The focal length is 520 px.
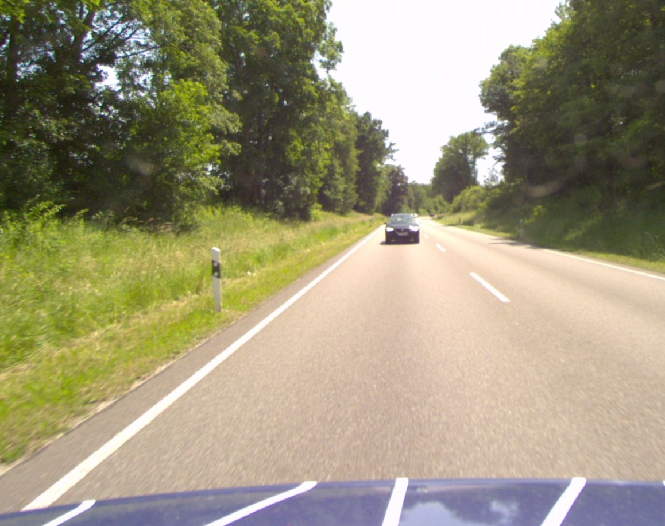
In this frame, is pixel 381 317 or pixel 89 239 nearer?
pixel 381 317

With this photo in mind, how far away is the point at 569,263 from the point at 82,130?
632 inches

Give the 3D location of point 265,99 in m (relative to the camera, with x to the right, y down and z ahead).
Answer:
(-3.97, -10.34, 33.07)

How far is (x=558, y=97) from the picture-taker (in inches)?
1506

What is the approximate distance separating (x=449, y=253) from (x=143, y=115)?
11.9 metres

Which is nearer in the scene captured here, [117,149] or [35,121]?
[35,121]

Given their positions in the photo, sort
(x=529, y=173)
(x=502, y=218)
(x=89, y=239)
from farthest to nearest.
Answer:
(x=529, y=173) → (x=502, y=218) → (x=89, y=239)

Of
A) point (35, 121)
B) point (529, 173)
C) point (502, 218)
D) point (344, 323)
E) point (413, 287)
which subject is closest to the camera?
point (344, 323)

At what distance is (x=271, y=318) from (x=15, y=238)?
25.4 feet

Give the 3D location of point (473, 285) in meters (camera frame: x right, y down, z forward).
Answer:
(3.22, 0.51, 11.46)

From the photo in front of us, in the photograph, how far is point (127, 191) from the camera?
1843 centimetres

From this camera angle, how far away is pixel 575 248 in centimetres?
1976

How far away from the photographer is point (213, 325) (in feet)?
27.3

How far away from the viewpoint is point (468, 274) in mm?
13490

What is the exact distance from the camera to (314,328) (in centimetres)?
796

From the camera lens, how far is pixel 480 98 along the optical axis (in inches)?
2630

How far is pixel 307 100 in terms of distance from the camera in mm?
34582

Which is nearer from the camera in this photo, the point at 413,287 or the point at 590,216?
the point at 413,287

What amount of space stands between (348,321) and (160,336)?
8.90 ft

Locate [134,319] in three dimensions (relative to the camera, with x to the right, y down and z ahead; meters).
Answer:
(-3.14, 0.90, 9.20)

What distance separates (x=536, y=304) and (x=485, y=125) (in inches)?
2379

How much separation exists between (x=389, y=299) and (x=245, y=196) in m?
28.7

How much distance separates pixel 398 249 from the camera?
2311 centimetres
